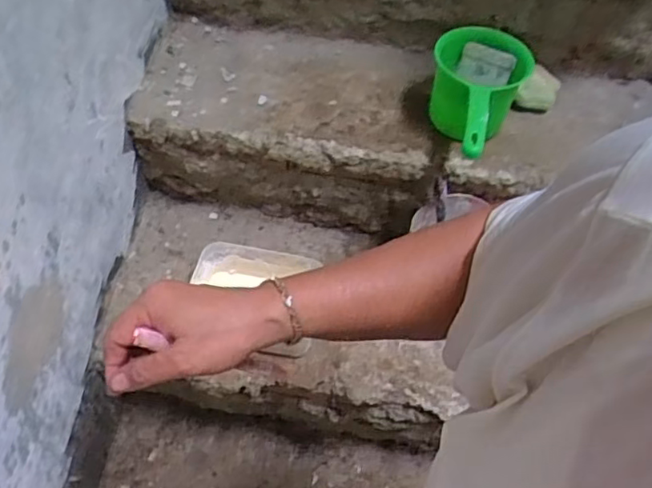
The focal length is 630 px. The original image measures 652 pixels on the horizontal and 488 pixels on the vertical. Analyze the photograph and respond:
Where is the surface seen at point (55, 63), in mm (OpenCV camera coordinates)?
(-282, -188, 660)

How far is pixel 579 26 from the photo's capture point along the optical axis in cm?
93.5

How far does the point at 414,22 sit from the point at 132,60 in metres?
0.43

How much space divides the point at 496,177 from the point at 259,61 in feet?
1.32

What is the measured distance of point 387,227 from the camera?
3.319 feet

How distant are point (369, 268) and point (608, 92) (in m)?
0.72

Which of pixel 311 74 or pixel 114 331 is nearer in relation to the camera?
pixel 114 331

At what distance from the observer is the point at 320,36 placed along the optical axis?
1001 mm

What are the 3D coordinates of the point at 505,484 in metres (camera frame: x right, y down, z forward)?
(0.086, 0.116, 0.306)

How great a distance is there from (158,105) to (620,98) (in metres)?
0.71

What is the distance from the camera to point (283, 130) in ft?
2.98

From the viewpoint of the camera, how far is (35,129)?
637mm

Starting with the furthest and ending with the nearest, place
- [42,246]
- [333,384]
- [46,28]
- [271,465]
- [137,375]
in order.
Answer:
[271,465]
[333,384]
[42,246]
[46,28]
[137,375]

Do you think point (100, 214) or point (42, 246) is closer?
point (42, 246)

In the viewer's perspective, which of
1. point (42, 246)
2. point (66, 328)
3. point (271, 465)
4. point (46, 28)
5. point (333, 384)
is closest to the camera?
point (46, 28)

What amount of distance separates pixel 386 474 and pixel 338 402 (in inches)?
7.40

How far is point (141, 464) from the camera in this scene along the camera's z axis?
102.2 cm

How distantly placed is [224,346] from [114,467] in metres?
0.72

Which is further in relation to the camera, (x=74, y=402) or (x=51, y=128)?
(x=74, y=402)

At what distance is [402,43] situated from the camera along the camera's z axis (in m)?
1.02

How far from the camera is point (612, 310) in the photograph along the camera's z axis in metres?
0.26

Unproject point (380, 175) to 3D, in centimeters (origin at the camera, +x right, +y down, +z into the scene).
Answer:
(7.9, -10.0, 92.3)

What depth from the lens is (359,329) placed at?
0.46m
